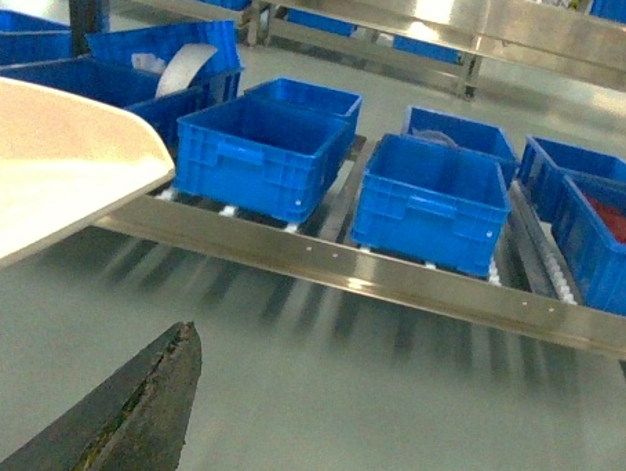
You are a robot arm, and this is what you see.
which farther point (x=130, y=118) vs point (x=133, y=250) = Point (x=133, y=250).
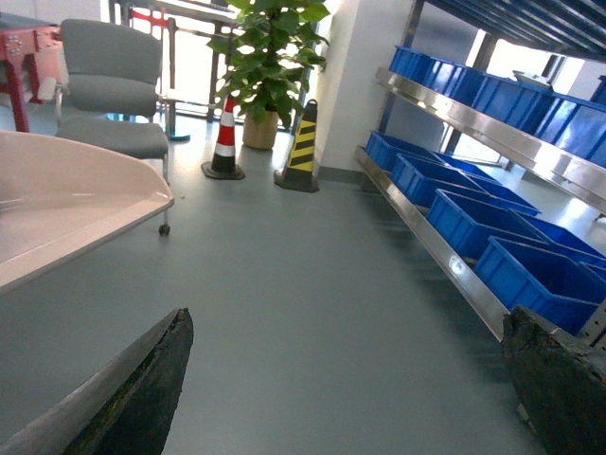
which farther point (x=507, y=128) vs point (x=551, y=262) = Point (x=551, y=262).
